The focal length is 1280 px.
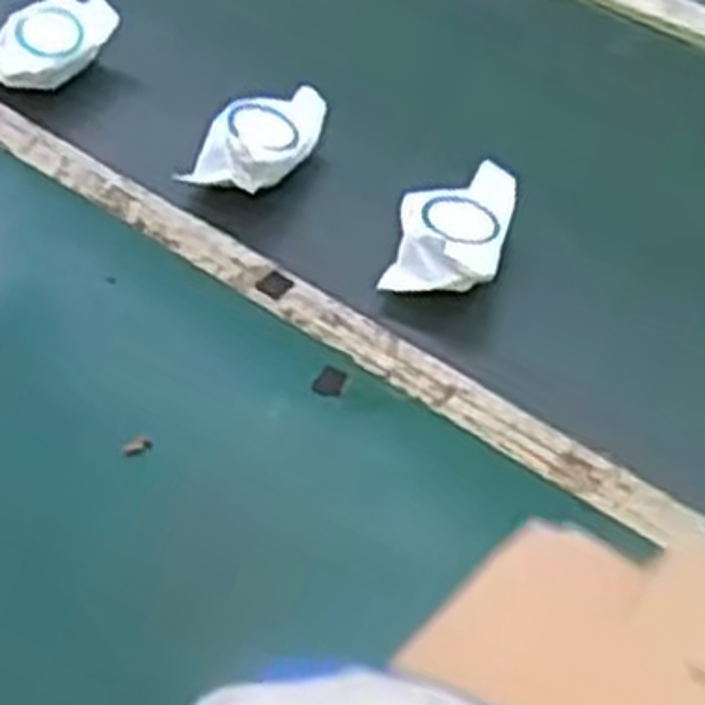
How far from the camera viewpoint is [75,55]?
1.037 meters

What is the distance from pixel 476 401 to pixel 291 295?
0.152 metres

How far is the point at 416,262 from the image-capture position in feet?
2.872

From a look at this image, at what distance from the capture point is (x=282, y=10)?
3.656 ft

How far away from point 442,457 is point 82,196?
1.164 ft

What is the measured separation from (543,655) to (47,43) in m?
0.743

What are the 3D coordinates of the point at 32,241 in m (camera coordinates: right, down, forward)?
(-0.233, -0.081, 0.929)

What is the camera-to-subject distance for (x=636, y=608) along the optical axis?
1.595ft

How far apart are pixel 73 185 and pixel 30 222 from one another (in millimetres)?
46

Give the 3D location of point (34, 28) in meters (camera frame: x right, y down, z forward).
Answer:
(-0.252, -0.254, 1.024)

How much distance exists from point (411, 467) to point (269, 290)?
0.179m

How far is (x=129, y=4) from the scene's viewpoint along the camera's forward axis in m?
1.105

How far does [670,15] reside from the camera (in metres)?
1.119

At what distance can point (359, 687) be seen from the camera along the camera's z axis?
0.363 meters

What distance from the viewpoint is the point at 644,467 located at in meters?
0.826

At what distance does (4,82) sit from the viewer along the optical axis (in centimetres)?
101.9

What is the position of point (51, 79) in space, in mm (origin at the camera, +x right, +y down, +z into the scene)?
(-239, -215, 1024)
